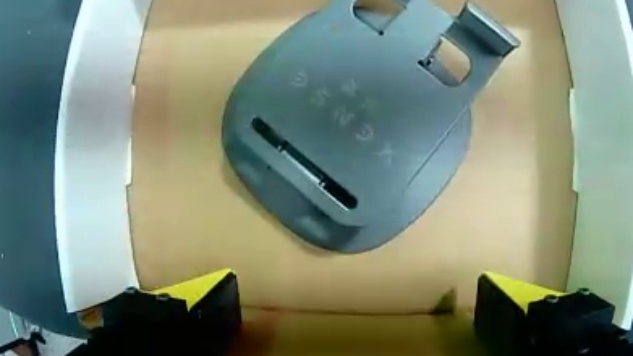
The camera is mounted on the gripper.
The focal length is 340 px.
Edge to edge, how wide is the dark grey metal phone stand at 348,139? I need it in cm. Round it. Edge to edge, the dark grey metal phone stand at 348,139 spans 7 cm.
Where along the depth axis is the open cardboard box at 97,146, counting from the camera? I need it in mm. The open cardboard box at 97,146 lies at roughly 106 mm from the camera.
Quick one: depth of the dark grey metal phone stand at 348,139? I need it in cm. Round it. The camera sees the dark grey metal phone stand at 348,139 at a depth of 10 cm.
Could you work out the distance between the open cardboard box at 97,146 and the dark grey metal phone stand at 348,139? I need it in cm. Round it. The open cardboard box at 97,146 and the dark grey metal phone stand at 348,139 sit about 10 cm from each other.
